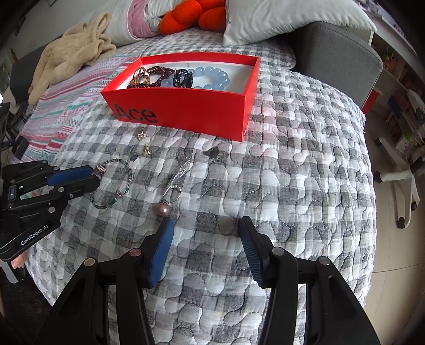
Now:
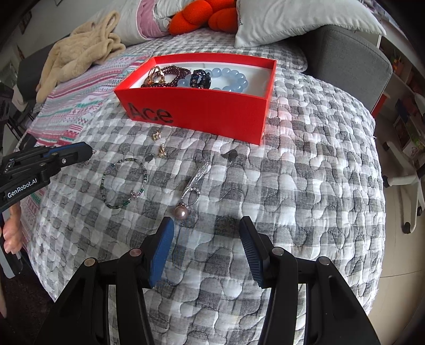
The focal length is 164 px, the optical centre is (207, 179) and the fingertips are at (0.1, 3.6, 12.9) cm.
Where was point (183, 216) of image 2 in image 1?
[165, 212]
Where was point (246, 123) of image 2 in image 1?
[228, 121]
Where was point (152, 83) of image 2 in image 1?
[137, 84]
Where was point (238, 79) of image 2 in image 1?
[220, 77]
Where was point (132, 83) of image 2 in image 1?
[118, 84]
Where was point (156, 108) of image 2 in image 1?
[141, 108]
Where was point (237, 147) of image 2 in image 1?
[219, 144]
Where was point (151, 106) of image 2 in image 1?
[136, 107]
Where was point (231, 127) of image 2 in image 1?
[213, 125]
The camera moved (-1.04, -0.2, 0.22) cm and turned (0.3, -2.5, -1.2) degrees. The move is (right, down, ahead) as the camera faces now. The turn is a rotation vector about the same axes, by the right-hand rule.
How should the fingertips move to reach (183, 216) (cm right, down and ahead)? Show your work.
In image 1: (165, 212)
Lens distortion: too large to triangulate
Depth ≈ 13.2 cm
Right of the camera = (x - centre x) * depth / focal length = (183 - 207) * 13.2 / 164 = -1.9 cm
Down from the camera = (y - centre y) * depth / focal length = (216 - 179) * 13.2 / 164 = 3.0 cm
Offset = (right, down, depth) - fingertips = (-1.9, 3.0, 13.2) - (0.1, 3.6, 12.9) = (-2.0, -0.6, 0.3) cm
Would closing now pinch that exact spot? maybe
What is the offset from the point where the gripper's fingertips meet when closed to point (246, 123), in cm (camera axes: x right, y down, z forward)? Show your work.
In image 1: (228, 121)
Lens distortion: too large to triangulate
Depth ≈ 14.0 cm
Right of the camera ≈ 3.6 cm
Down from the camera ≈ -5.1 cm
Offset = (right, down, depth) - fingertips = (3.6, -5.1, 14.0) - (0.1, 3.6, 12.9) = (3.5, -8.7, 1.1) cm
Would closing now pinch that exact spot? no
